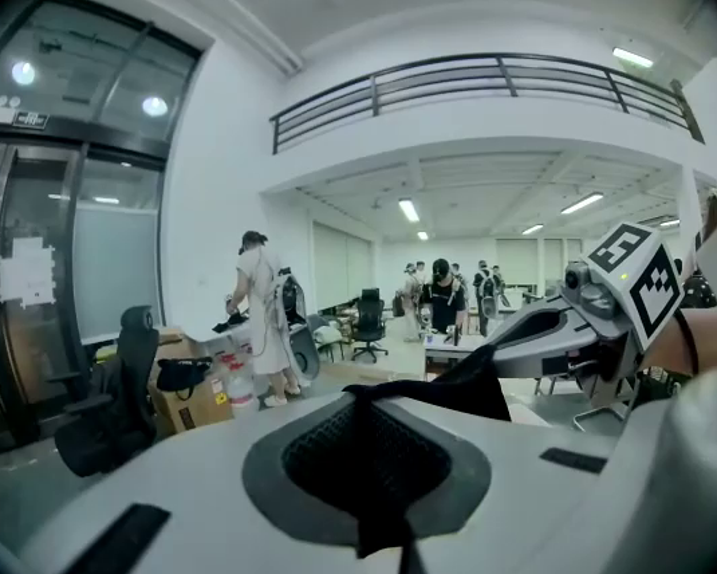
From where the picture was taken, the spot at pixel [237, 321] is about 69.2 in away.
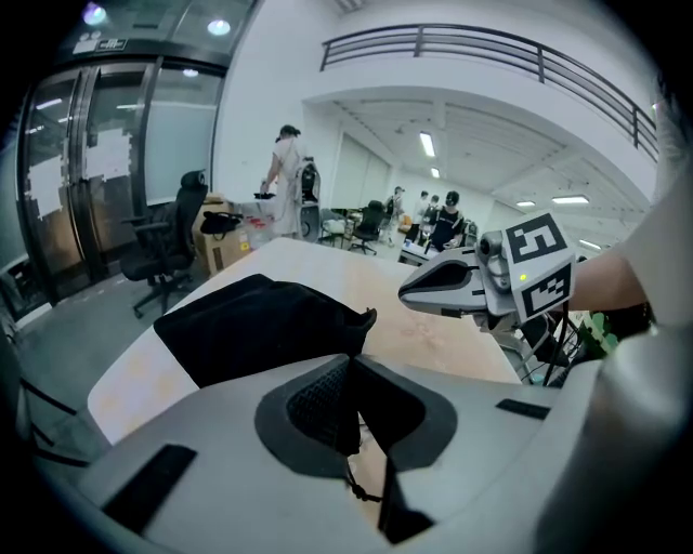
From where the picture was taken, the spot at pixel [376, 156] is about 172.4 in away.
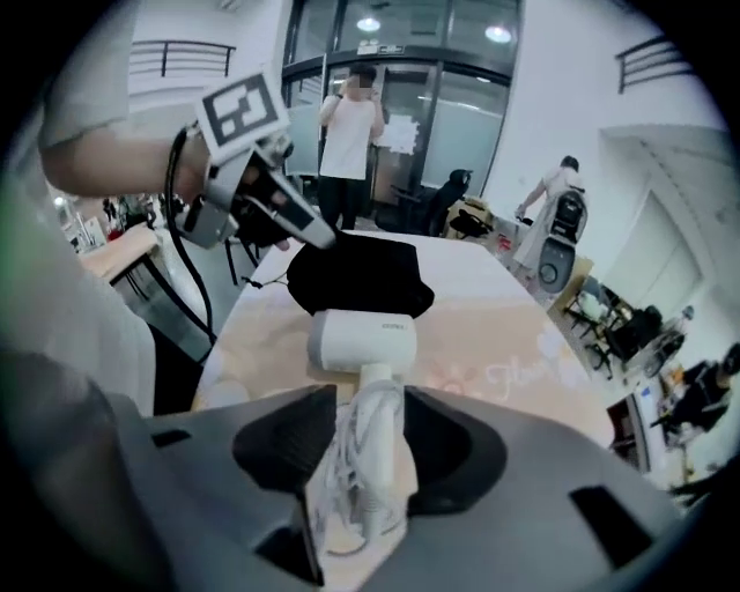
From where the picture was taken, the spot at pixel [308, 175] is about 105.9 in away.
